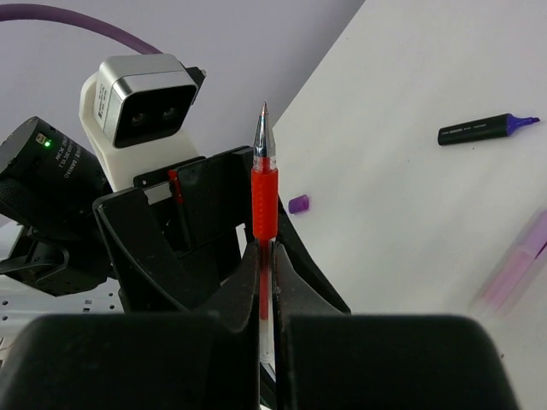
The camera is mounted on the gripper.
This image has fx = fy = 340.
Suppose the red pen at 264,192 and the dark purple pen at 483,129 swapped spots. In the image, which side of the dark purple pen at 483,129 would the red pen at 264,192 then be on: left or right?
A. right
B. left
A.
Choose true or false: the dark purple pen at 483,129 is to the right of the purple cap at 298,203.
A. true
B. false
A.
If I stand where the camera is, which way do I move my hand to go from the pink pen at 513,273 to the purple cap at 298,203, right or left?
A. left
B. right
A.
